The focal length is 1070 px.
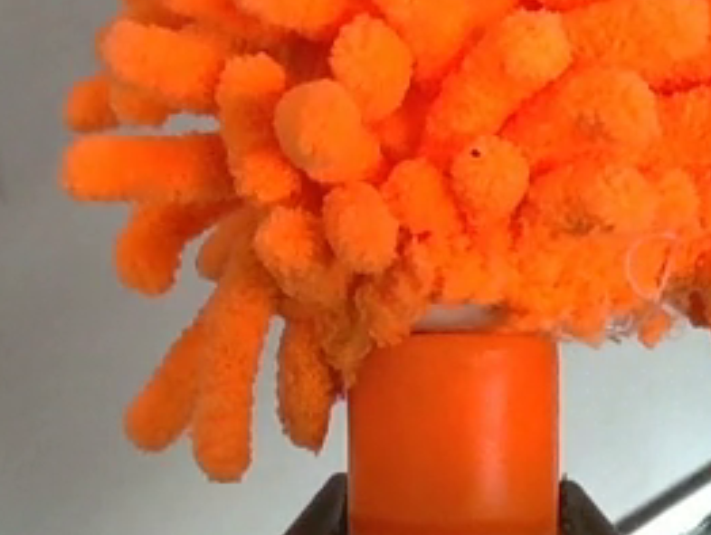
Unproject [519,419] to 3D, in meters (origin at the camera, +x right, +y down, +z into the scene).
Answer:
(0.018, 0.017, 0.116)

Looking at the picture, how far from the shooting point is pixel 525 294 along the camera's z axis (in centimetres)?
11.0

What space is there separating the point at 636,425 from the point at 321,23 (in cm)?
29.5

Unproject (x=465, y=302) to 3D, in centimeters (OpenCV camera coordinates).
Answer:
(1.2, 0.4, 11.2)

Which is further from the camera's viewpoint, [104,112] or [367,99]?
[104,112]

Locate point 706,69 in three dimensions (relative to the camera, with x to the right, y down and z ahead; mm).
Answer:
(36, -20, 109)

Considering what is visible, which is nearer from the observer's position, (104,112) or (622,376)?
(104,112)

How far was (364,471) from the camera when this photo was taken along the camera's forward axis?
119mm

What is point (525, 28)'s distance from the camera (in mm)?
105

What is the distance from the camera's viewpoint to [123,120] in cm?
12.9

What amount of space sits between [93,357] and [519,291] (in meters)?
0.291

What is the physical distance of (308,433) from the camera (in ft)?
0.420

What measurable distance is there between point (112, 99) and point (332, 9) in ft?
0.102

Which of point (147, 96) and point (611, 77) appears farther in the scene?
point (147, 96)

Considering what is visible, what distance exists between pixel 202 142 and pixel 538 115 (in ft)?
0.132

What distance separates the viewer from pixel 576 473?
1.221 feet

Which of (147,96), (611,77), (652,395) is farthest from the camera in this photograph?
(652,395)

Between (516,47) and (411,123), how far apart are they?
0.048 ft

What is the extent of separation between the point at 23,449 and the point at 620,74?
316 mm

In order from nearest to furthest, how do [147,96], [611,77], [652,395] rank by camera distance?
[611,77], [147,96], [652,395]

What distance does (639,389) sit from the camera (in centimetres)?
37.6

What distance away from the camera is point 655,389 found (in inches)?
14.81

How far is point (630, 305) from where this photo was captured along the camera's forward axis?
0.114 metres
